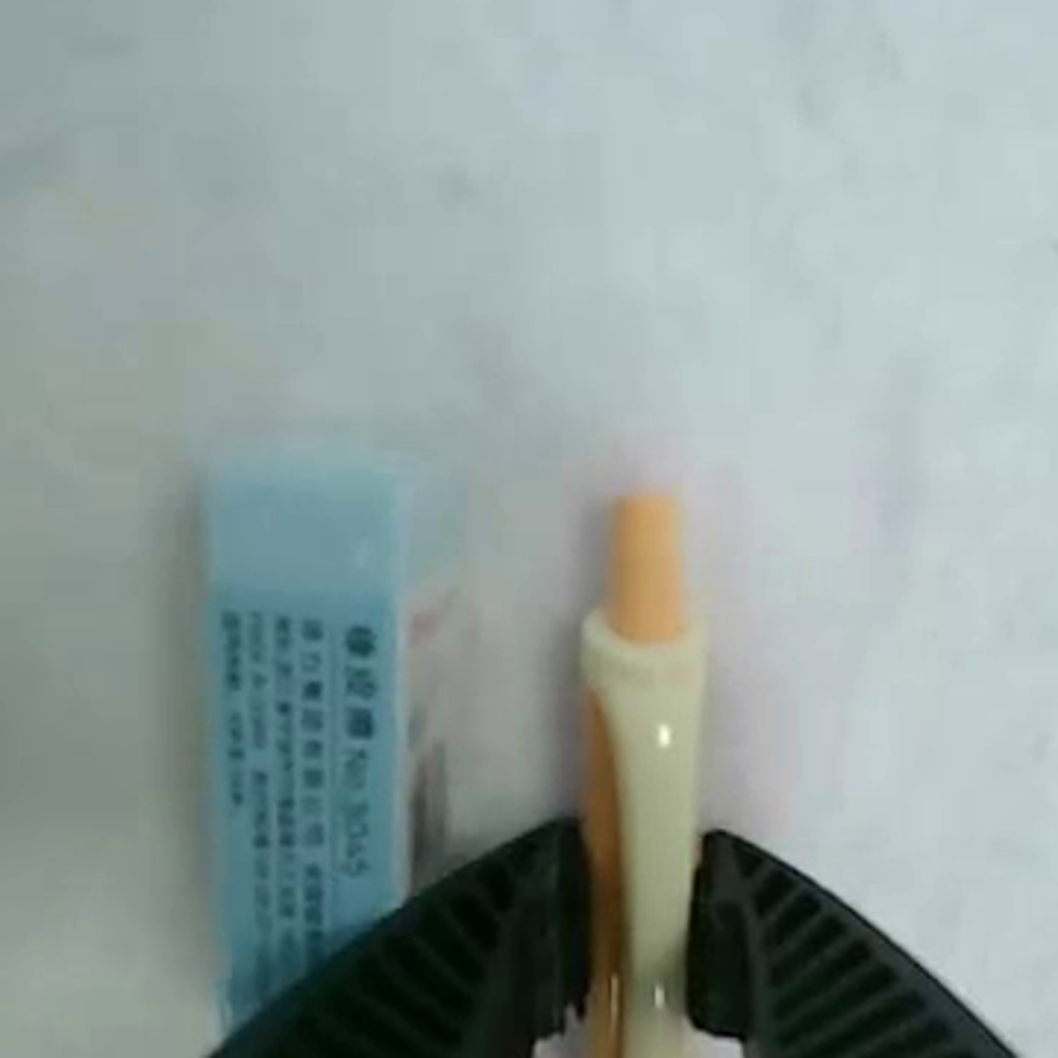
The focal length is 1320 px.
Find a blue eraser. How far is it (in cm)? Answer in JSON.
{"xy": [318, 721], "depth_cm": 12.0}
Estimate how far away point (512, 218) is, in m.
0.120
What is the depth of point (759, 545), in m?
0.130
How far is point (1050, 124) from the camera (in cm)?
11.5
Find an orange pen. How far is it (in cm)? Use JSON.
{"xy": [642, 771], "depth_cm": 13.1}
